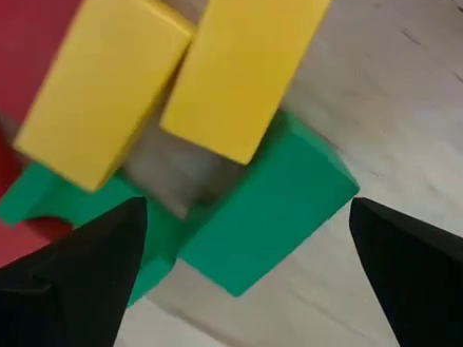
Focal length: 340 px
[request] Distance of the small green rectangular block at pixel (270, 215) from the gripper fingertips? Round it.
[reply] 1 centimeter
